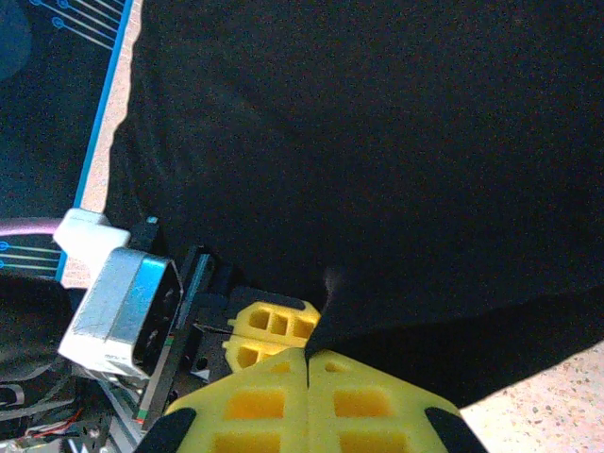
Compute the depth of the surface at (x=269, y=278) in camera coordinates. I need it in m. 0.313 m
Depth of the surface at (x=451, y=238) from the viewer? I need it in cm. 22.0 cm
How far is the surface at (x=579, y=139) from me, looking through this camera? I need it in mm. 185 mm
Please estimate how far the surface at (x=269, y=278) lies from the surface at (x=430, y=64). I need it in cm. 20.2 cm
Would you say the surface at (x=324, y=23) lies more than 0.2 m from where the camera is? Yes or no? yes
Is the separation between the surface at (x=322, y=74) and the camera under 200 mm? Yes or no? no
